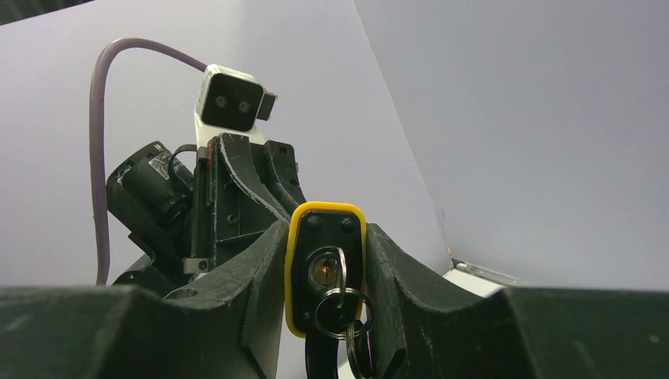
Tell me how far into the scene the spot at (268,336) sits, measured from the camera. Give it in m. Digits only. 0.098
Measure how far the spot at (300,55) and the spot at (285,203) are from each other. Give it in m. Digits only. 0.654
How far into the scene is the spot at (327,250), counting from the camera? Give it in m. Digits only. 0.120
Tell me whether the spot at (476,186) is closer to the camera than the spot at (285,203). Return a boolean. False
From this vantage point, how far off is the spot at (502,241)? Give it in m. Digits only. 0.846
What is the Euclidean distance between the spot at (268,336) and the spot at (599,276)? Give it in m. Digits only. 0.809
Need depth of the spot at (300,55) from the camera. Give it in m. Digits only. 0.781
